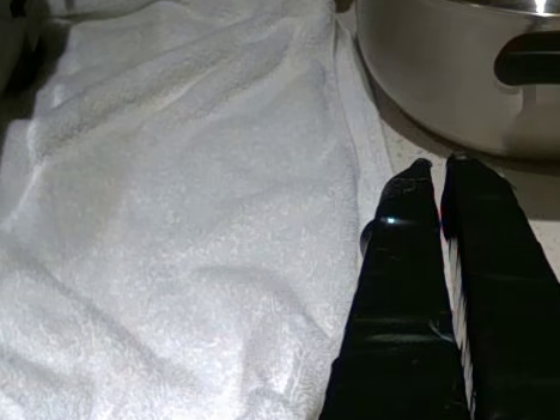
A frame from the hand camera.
### What's the depth to the white towel at (97, 238)?
1. 249.3 centimetres
2. 141.3 centimetres
3. 45.3 centimetres
4. 80.0 centimetres
3. 45.3 centimetres

### Estimate how far from the lens the point at (180, 192) is.
1. 15.5 centimetres
2. 27.1 centimetres
3. 8.9 centimetres
4. 47.1 centimetres
4. 47.1 centimetres

### checking depth order, the point at (26, 8) or the point at (116, 274) nearer the camera?
1. the point at (26, 8)
2. the point at (116, 274)
2. the point at (116, 274)

### quick check: the point at (273, 183) or the point at (212, 363) closer to cam?
1. the point at (273, 183)
2. the point at (212, 363)
2. the point at (212, 363)

### Range to the point at (316, 260)?
1. 19.9 centimetres
2. 41.0 centimetres
2. 41.0 centimetres

